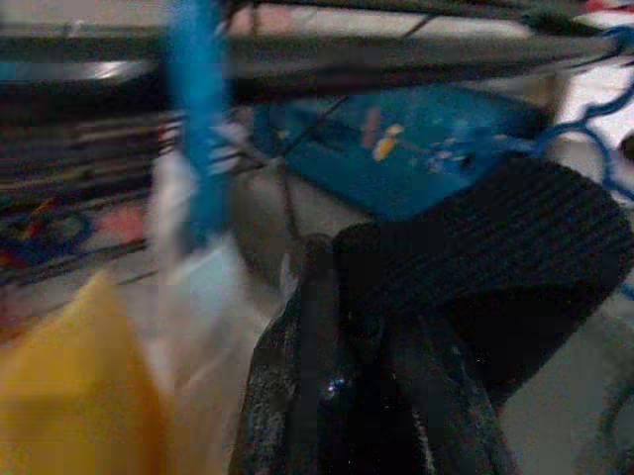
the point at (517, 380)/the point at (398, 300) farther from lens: the point at (517, 380)
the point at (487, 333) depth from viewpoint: 7.6 centimetres
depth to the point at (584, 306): 7.2 centimetres
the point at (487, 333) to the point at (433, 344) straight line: 2.0 centimetres
